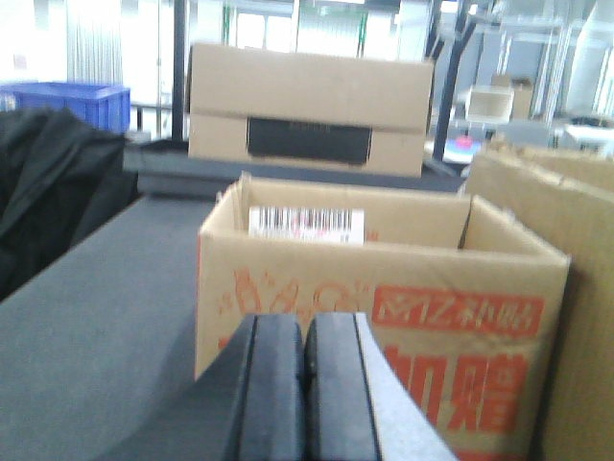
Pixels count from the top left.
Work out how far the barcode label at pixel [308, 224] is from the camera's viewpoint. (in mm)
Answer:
381 millimetres
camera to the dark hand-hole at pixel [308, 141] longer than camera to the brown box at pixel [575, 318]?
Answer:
yep
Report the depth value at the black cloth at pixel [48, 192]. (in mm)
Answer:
884 millimetres
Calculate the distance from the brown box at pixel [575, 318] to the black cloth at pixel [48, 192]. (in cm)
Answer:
87.7 centimetres
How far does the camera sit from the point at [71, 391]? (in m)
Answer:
0.366 metres
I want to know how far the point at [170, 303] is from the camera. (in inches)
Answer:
20.2 inches
